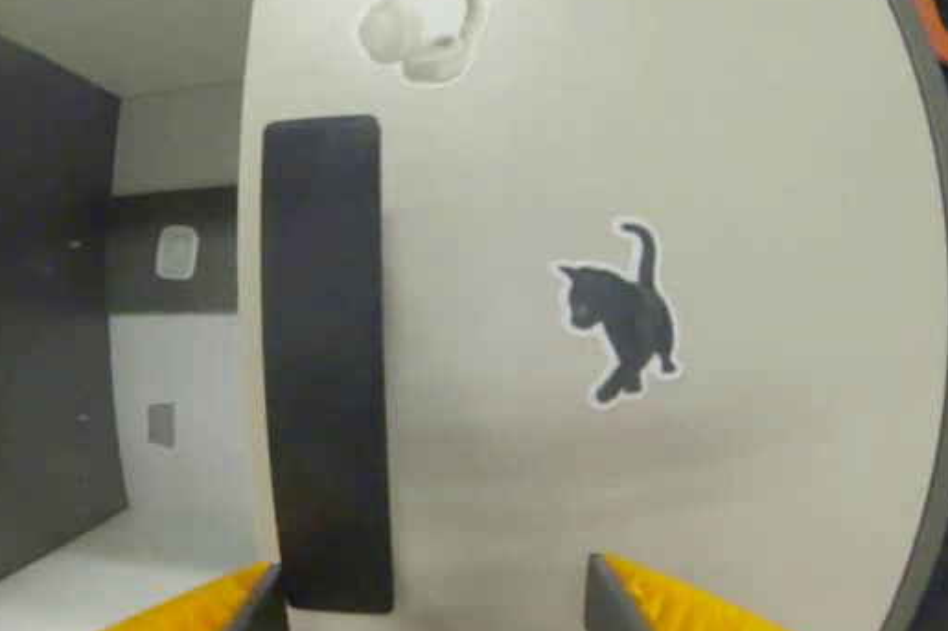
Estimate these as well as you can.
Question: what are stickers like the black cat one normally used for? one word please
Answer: decoration

Question: Hey, how wide's the thing at (330, 367) (inches)?
Answer: 1.1

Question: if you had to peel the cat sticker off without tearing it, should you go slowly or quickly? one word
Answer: slowly

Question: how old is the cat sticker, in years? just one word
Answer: unknown

Question: How far is the thing at (330, 367) located from the thing at (89, 587) (inches)?
Answer: 13.4

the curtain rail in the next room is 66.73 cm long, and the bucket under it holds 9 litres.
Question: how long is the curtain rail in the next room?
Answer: 66.73 cm long

